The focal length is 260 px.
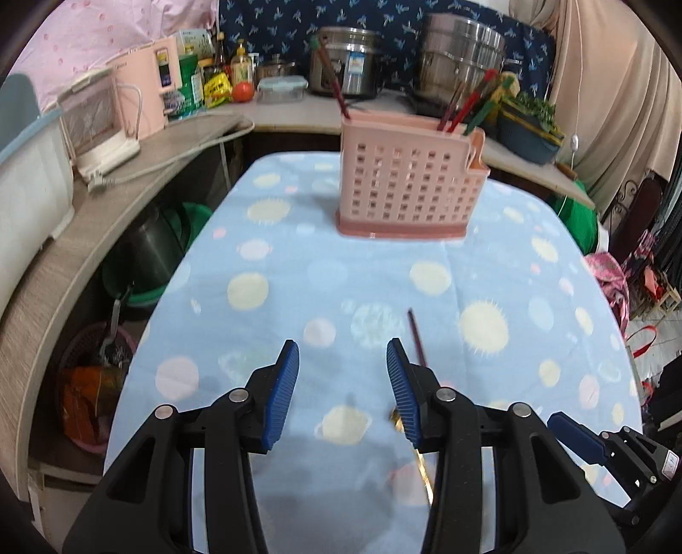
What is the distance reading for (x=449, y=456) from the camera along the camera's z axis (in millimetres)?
51

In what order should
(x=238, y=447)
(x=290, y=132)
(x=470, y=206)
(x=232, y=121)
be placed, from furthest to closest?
(x=290, y=132) > (x=232, y=121) > (x=470, y=206) > (x=238, y=447)

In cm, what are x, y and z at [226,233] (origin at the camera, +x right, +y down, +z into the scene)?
(-15.4, -5.8, 32.4)

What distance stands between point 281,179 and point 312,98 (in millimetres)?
499

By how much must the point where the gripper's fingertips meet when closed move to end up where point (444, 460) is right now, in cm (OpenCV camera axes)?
(2.6, 1.2, -8.0)

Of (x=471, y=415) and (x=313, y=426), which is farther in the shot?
(x=313, y=426)

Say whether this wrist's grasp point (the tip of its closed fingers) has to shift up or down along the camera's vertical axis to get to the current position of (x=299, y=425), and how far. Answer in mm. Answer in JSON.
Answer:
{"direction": "down", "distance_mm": 85}

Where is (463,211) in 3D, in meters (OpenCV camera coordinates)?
(0.161, -0.086, 0.315)

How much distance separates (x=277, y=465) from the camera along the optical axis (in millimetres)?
160

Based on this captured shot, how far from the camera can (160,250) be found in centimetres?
47.2

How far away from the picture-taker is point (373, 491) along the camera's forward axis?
15.1 cm

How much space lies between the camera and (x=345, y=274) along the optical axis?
0.953 feet

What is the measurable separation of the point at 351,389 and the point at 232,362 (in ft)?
0.357

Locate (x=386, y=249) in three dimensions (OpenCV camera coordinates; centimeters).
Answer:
(5.5, -3.3, 31.9)

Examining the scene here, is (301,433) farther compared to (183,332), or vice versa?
(183,332)

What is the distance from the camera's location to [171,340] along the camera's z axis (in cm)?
21.9

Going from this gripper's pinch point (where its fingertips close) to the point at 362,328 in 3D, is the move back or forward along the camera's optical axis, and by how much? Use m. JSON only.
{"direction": "forward", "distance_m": 0.117}

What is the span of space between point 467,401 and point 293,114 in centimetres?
69.6

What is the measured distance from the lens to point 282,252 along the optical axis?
306 mm

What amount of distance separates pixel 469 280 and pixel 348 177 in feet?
0.615

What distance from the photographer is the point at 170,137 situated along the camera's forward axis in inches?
16.33

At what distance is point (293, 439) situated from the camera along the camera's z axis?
17.6 centimetres

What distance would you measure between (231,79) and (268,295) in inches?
36.87

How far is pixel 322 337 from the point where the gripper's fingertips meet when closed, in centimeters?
11.2

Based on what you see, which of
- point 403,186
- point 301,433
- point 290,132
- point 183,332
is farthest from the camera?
point 290,132

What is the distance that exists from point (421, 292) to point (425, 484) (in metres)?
0.197
